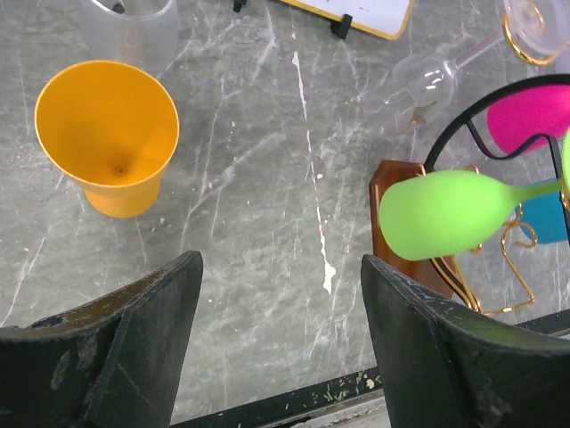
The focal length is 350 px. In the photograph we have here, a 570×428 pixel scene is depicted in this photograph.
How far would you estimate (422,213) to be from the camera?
30.5 cm

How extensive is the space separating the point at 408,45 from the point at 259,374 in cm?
53.5

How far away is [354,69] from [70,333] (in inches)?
20.67

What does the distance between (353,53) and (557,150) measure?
30.1 centimetres

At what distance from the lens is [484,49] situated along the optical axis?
28.0 cm

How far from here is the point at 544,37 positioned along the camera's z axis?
24.9 cm

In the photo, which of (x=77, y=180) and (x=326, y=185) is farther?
(x=326, y=185)

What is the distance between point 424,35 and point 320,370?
54.8 cm

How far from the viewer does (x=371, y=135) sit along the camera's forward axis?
0.502 m

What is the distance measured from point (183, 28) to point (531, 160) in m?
0.630

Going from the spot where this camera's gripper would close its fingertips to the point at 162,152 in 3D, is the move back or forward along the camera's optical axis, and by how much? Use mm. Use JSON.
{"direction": "forward", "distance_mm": 126}

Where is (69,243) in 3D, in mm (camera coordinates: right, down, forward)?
(-211, 27, 341)

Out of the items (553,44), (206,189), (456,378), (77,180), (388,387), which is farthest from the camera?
(206,189)

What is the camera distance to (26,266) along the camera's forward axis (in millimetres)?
325

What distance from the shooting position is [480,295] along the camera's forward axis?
537 millimetres

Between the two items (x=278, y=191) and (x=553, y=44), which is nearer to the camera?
(x=553, y=44)

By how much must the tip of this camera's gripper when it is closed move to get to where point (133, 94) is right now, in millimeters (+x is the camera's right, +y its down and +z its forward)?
(-109, -106, 97)

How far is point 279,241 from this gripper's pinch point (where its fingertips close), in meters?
0.275

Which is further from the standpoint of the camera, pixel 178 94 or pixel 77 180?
pixel 178 94

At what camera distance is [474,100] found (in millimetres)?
601

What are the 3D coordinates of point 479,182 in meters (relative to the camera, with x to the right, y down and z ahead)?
(0.158, -0.027, 0.280)

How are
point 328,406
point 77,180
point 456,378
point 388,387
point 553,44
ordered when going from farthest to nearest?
1. point 328,406
2. point 553,44
3. point 77,180
4. point 388,387
5. point 456,378

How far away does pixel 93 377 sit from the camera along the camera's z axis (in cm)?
6.4

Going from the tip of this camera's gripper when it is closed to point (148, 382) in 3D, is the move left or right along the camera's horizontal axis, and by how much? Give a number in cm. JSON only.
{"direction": "left", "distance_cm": 3.7}

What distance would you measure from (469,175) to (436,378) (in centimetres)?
26.5

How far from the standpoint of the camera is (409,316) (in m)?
0.095

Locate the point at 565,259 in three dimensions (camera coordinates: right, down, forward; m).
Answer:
(0.516, 0.078, 0.631)
